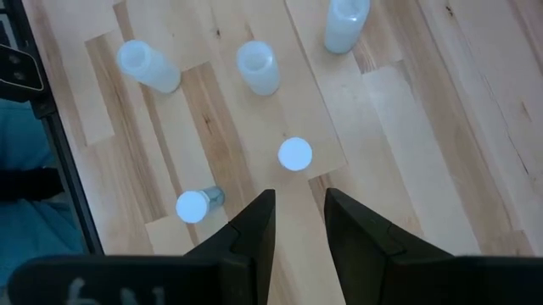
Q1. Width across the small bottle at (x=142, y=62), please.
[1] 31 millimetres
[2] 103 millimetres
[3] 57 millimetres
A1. [1]

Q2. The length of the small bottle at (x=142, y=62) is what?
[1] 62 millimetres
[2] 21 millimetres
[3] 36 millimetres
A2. [1]

